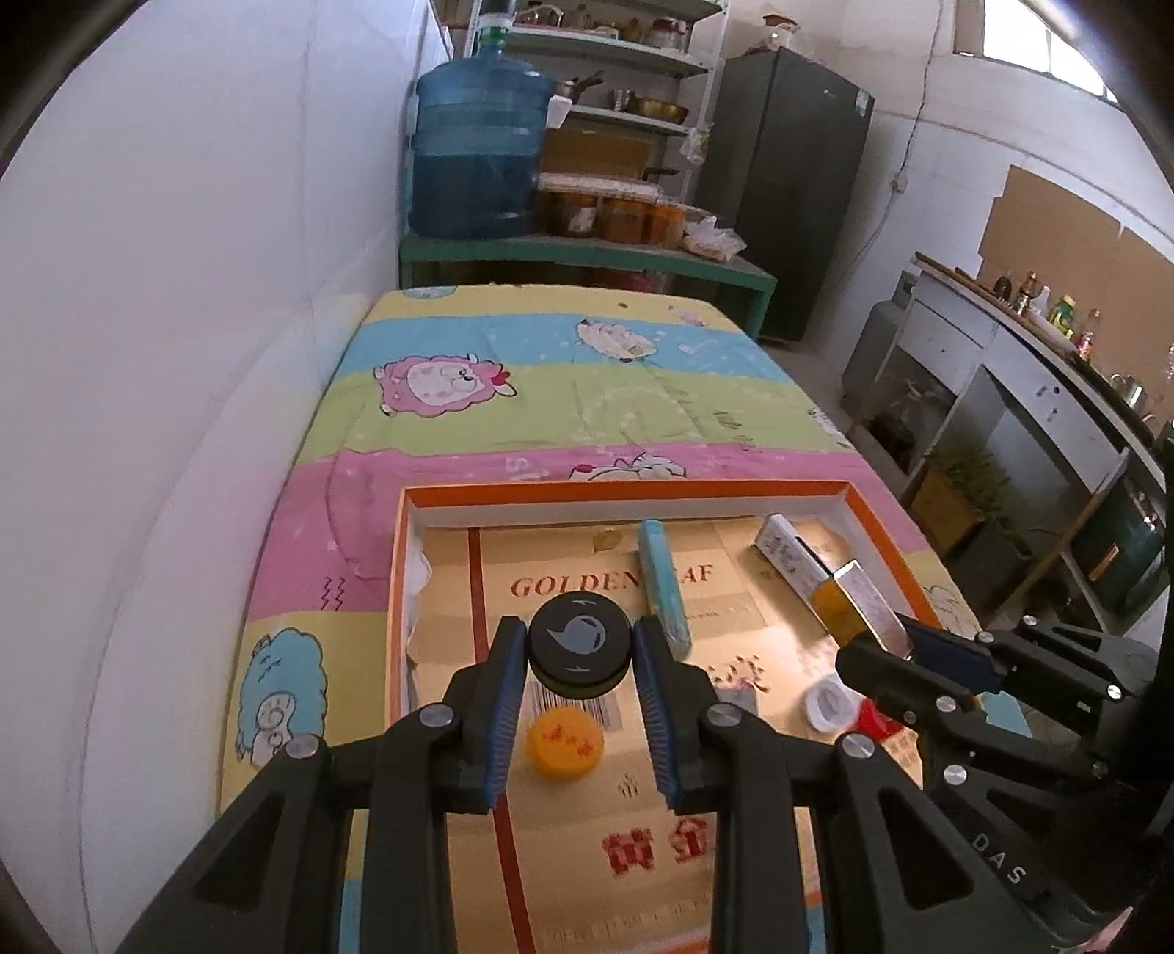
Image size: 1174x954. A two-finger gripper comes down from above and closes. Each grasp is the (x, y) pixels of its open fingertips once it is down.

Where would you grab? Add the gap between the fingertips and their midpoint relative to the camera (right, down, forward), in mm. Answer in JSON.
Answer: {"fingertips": [[506, 724], [623, 769]], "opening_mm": 52, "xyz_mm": [-7, 96, 166]}

